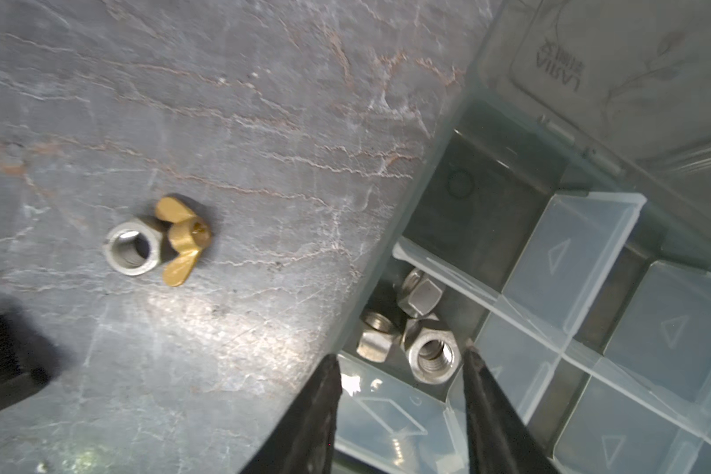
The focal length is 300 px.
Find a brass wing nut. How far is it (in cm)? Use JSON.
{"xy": [189, 235], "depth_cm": 13.8}
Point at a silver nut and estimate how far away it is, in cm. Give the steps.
Position in the image: (132, 246)
Endpoints: (105, 242), (161, 251)
Apparent size = √((161 - 105)² + (251 - 242)²) = 57 px
Real size ≈ 2.5 cm
Depth = focal length × real size / apparent size = 300 × 2.5 / 57 = 13.2 cm
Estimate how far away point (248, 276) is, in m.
0.155
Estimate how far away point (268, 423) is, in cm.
16.1
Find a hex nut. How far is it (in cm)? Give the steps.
Position in the image: (430, 345)
Endpoints: (407, 358), (456, 340)
Apparent size = √((456 - 407)² + (358 - 340)²) = 52 px
Real size ≈ 2.4 cm
Depth = focal length × real size / apparent size = 300 × 2.4 / 52 = 13.8 cm
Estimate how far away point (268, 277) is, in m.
0.156
